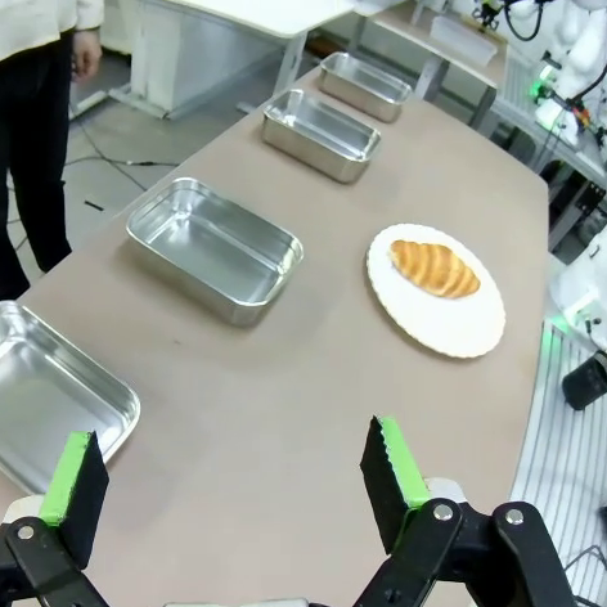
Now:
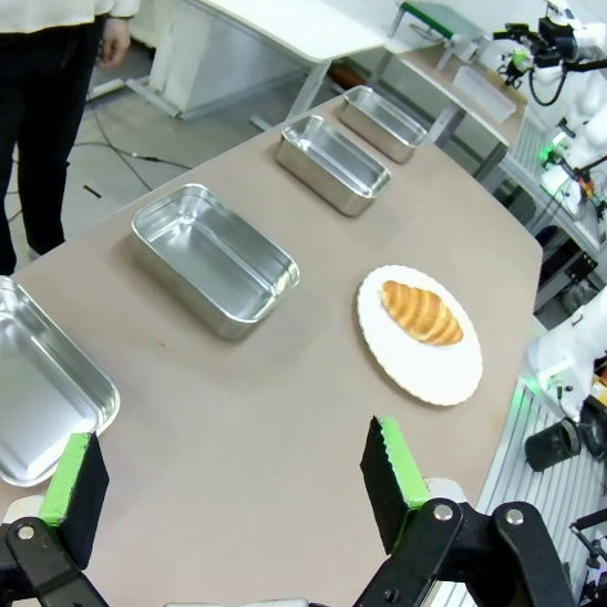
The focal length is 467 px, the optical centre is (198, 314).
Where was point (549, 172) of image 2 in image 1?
[542, 108]
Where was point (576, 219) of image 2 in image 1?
[577, 149]
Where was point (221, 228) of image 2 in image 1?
[218, 217]
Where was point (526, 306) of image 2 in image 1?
[541, 245]
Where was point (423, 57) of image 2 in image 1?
[396, 14]
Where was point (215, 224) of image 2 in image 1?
[211, 214]
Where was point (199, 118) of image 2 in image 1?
[187, 115]
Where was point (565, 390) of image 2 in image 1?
[593, 323]
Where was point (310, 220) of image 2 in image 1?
[307, 194]
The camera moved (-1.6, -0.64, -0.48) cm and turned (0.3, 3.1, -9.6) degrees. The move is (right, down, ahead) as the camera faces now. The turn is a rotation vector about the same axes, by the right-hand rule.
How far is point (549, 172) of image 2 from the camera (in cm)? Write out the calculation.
In image 1: (542, 108)
Lens distortion: too large to triangulate
Estimated depth ≈ 149.3 cm
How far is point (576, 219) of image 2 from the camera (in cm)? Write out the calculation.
In image 1: (577, 149)
Lens distortion: too large to triangulate
Estimated depth ≈ 138.8 cm
